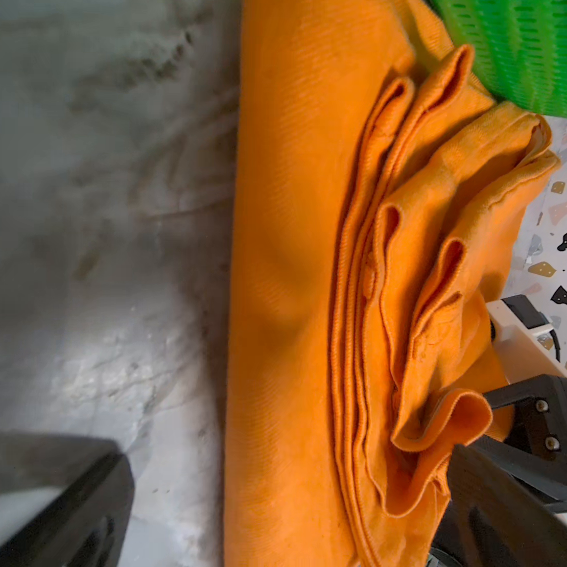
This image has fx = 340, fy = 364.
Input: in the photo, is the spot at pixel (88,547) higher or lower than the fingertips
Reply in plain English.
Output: The spot at pixel (88,547) is lower in the photo.
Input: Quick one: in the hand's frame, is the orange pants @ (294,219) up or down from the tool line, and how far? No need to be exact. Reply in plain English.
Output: For the arm to point straight at the orange pants @ (294,219), its up/down shift in gripper coordinates is 6 centimetres up.
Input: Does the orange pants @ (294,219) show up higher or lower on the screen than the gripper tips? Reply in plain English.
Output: In the shot, the orange pants @ (294,219) appears higher than the gripper tips.
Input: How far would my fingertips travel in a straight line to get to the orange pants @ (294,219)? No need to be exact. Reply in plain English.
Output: Measured at the fingertips, my distance to the orange pants @ (294,219) is 6 centimetres.
